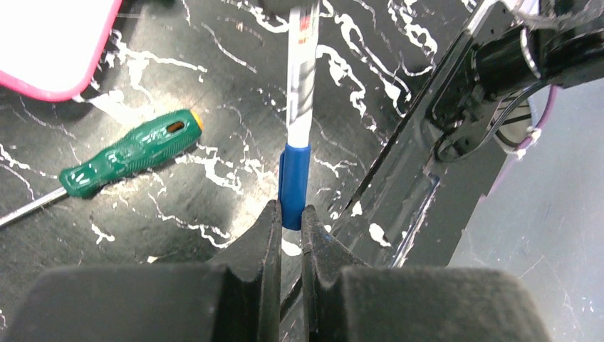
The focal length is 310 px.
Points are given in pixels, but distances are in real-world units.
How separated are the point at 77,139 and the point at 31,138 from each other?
0.024 m

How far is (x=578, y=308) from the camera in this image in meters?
0.374

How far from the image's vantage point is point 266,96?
0.814 ft

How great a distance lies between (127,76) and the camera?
0.691 feet

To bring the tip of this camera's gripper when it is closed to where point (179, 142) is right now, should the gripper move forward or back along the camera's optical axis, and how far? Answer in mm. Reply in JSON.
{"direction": "forward", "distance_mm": 48}

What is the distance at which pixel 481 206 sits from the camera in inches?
12.90

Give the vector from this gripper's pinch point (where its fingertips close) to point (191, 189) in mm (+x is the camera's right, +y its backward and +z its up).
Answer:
(-73, -70, 7)

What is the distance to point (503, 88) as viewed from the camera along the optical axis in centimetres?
31.7

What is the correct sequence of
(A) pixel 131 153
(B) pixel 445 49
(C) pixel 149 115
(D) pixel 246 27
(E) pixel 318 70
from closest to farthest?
(A) pixel 131 153
(C) pixel 149 115
(D) pixel 246 27
(E) pixel 318 70
(B) pixel 445 49

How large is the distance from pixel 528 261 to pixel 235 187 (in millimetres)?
345

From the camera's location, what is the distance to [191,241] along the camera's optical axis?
0.215 metres

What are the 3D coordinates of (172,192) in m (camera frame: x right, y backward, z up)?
(-0.087, -0.214, -0.013)

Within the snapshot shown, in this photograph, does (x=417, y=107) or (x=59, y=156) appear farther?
(x=417, y=107)

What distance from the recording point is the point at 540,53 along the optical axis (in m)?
0.270

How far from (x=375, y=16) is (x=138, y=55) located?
0.219 m

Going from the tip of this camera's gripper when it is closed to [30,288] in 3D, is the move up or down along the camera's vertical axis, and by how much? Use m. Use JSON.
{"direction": "down", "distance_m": 0.049}

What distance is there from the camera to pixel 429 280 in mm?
33

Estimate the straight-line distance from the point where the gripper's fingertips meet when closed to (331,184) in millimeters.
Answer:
118

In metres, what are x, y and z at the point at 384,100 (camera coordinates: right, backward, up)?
(0.084, -0.293, 0.071)

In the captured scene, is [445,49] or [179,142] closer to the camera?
[179,142]

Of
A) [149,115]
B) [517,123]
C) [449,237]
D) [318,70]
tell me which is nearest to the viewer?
[149,115]

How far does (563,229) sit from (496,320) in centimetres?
47.3

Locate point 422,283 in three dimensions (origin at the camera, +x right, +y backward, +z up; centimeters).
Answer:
(1.3, -3.2, -1.2)

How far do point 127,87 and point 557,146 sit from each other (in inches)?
19.29

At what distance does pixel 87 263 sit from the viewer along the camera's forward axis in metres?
0.191

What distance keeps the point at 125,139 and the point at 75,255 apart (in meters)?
0.079

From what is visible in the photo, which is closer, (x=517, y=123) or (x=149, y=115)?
(x=149, y=115)
